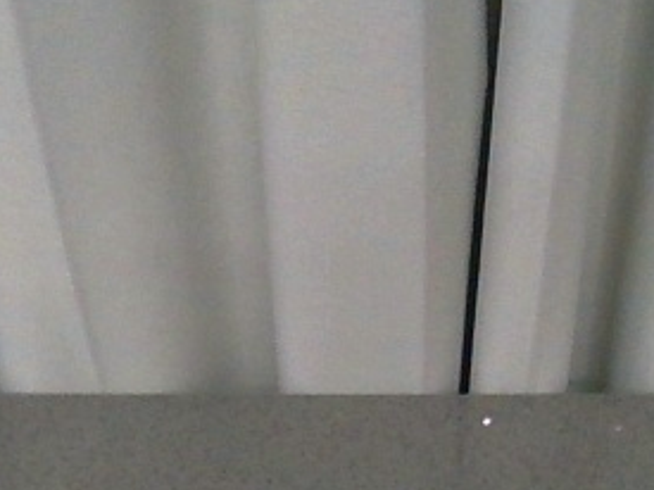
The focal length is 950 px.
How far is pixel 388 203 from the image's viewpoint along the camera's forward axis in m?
0.561

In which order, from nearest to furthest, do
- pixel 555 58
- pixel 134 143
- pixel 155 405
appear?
1. pixel 555 58
2. pixel 134 143
3. pixel 155 405

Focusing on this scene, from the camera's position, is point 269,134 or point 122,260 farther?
point 122,260

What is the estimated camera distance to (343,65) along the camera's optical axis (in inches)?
20.71

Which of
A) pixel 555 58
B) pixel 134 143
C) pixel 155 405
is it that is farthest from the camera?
pixel 155 405

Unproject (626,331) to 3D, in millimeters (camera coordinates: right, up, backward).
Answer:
(203, -59, -639)

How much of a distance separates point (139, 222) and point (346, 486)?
203 mm

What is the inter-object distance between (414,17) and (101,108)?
0.599 feet

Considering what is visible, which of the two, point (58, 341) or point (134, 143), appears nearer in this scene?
point (134, 143)

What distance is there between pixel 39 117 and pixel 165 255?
0.116 metres

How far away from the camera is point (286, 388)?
63.5 cm

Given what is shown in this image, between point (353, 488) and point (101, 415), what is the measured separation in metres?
0.177

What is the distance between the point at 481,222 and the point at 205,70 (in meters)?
0.196

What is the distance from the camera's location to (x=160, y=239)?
591 millimetres

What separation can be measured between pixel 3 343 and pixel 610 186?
0.412m

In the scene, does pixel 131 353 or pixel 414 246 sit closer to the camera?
pixel 414 246

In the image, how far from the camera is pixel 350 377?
62.3 cm

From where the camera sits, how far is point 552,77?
527 millimetres

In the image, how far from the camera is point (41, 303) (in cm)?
60.3

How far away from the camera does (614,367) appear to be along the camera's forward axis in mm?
653

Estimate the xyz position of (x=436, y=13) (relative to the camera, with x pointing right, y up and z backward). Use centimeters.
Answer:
(5.8, 12.2, -51.5)

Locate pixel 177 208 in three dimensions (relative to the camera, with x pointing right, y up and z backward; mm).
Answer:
(-93, 22, -589)

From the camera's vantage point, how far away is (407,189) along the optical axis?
0.556m
